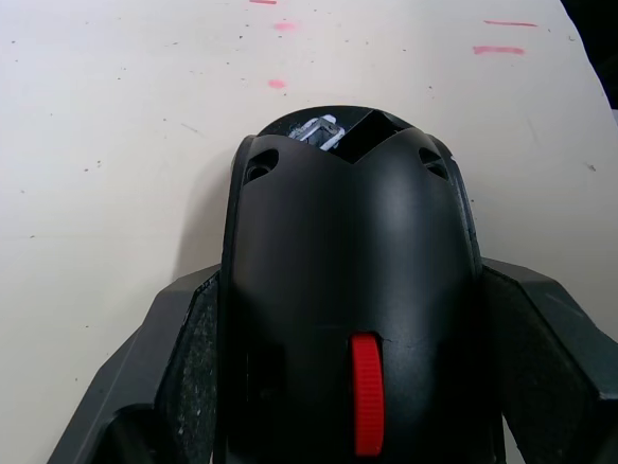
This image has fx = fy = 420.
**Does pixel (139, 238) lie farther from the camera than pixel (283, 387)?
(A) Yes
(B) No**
(A)

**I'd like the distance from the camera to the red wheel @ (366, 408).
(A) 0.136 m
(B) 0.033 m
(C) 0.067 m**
(C)

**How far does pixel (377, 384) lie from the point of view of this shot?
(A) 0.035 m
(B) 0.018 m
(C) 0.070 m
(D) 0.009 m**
(C)

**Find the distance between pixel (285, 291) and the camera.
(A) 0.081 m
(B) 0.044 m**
(A)

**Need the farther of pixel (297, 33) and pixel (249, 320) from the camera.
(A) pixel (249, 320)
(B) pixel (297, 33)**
(B)

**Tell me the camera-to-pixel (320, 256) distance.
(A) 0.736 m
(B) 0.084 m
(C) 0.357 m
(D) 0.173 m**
(B)

